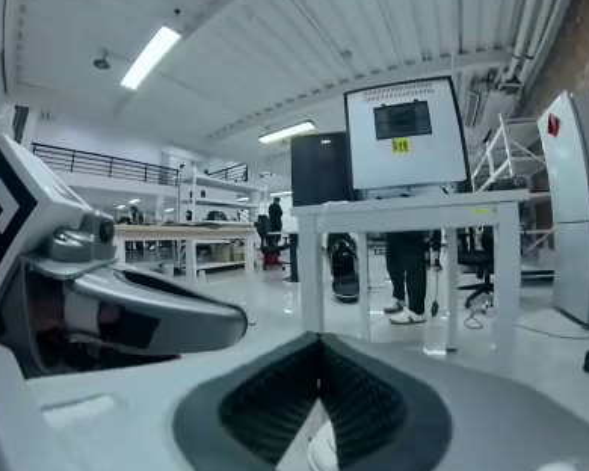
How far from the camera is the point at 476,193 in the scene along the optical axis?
0.40m

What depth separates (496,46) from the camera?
61.94 inches

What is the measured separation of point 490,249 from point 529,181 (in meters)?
1.89

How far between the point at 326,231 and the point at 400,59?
3065 mm

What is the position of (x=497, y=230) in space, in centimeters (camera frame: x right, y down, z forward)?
(45.6, -0.5, 39.6)

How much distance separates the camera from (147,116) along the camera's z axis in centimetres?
347.5

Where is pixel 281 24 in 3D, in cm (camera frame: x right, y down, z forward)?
(-19.7, -220.9, 184.9)

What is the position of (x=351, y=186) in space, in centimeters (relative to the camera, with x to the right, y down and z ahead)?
(20.4, -17.8, 79.0)

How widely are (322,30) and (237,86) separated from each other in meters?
1.53

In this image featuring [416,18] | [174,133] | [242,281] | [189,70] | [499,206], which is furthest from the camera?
[174,133]

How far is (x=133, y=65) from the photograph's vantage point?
1.81 metres

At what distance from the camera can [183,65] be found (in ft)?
7.76

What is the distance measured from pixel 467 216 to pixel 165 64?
319.9cm

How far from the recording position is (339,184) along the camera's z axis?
3.681 ft

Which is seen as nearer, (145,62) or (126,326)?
(126,326)

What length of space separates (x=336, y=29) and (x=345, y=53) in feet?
1.38

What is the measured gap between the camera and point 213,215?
4.67m

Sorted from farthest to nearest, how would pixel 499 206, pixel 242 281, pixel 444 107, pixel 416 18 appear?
pixel 242 281 → pixel 416 18 → pixel 444 107 → pixel 499 206

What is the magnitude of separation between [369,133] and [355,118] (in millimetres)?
85

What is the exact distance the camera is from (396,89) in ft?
2.26

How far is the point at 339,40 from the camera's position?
2.04 m

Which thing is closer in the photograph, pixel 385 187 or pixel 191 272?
pixel 385 187

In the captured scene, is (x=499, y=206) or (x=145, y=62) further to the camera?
(x=145, y=62)
